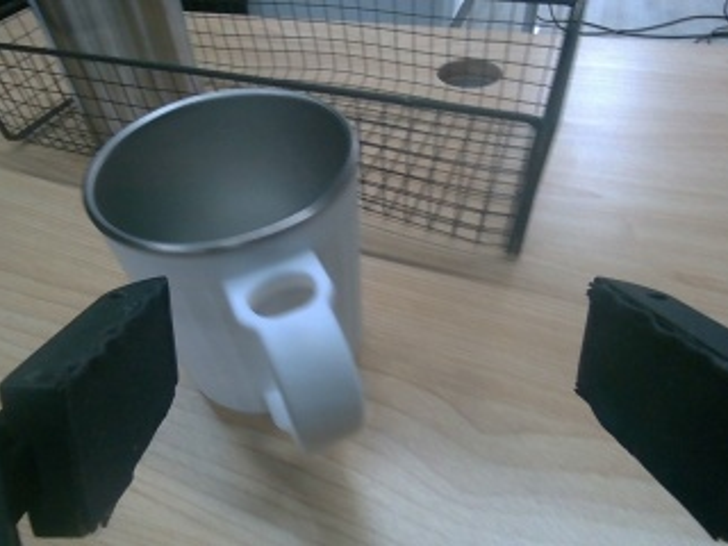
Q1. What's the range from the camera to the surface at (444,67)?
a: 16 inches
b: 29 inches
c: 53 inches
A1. a: 16 inches

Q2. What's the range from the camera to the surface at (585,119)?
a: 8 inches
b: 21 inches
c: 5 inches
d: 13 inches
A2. d: 13 inches

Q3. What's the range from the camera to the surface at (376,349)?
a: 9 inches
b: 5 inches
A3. a: 9 inches

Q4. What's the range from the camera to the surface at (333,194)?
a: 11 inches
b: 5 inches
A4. b: 5 inches

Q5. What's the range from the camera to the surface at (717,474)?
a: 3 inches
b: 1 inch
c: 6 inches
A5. a: 3 inches

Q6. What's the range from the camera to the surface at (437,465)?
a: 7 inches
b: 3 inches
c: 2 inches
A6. a: 7 inches

